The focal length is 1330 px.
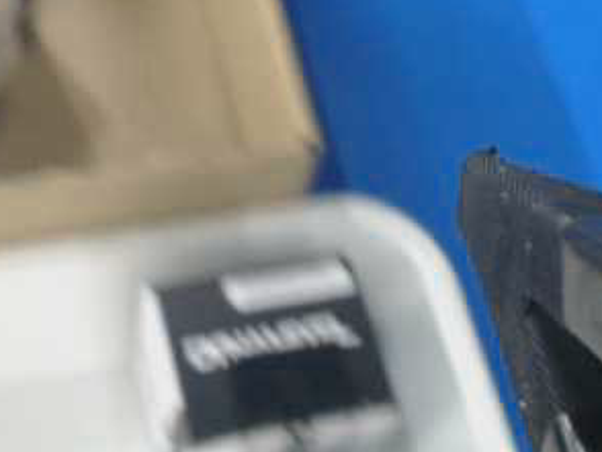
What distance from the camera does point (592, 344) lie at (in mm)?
119

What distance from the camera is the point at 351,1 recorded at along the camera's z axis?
49.4 centimetres

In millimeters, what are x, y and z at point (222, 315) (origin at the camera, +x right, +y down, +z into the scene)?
(-21, 24, 357)

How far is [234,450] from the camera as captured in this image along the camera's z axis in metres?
0.346

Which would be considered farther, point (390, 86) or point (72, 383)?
point (390, 86)

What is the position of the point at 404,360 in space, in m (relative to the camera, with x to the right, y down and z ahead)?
(0.030, 0.040, 0.399)

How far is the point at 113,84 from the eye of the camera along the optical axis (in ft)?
1.498

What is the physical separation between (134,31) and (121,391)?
0.450 feet

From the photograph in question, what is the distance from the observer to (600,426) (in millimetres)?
129

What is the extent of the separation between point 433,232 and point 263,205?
0.077m

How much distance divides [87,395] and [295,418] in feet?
0.273

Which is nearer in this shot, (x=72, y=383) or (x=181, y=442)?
(x=181, y=442)

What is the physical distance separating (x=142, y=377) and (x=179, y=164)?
69mm

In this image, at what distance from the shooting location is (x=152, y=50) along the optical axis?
46.7 centimetres

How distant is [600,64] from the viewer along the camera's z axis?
499 mm

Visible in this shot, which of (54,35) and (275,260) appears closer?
(275,260)

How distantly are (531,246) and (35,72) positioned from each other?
34.4 centimetres

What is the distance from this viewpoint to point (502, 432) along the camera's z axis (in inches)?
14.80

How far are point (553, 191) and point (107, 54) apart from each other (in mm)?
345

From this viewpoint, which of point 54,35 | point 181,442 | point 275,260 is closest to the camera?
point 181,442

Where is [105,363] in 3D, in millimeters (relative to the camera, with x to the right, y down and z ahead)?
(-59, 42, 404)

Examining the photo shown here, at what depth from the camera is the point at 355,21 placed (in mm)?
490

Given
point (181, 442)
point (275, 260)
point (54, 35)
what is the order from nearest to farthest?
point (181, 442), point (275, 260), point (54, 35)
